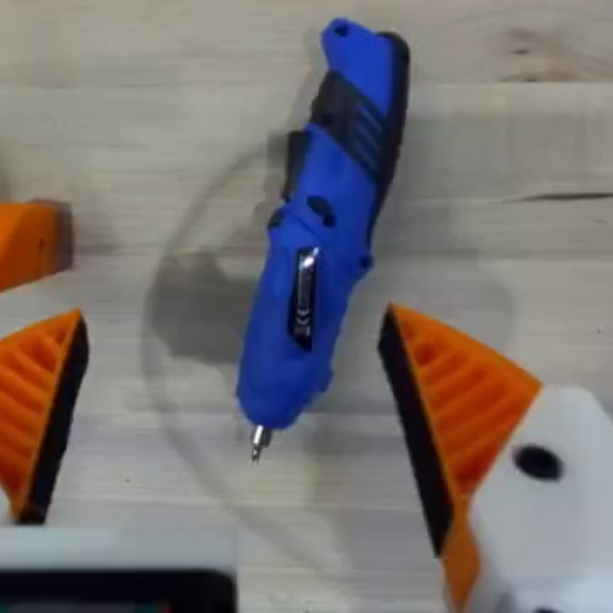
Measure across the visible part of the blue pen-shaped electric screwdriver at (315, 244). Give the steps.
Physical size ≈ 5.2 cm
Opposite edges: (268, 233), (371, 258)
Size in the image = √((371 - 268)² + (258 - 233)²) = 106 px
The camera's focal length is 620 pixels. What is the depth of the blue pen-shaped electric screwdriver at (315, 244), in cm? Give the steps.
Depth = focal length × physical size / size in the image = 620 × 5.2 / 106 = 30.4 cm
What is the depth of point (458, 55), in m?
0.32
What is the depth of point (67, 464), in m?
0.37
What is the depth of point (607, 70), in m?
0.32
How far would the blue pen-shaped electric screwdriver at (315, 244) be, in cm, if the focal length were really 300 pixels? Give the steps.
Depth = focal length × physical size / size in the image = 300 × 5.2 / 106 = 14.7 cm
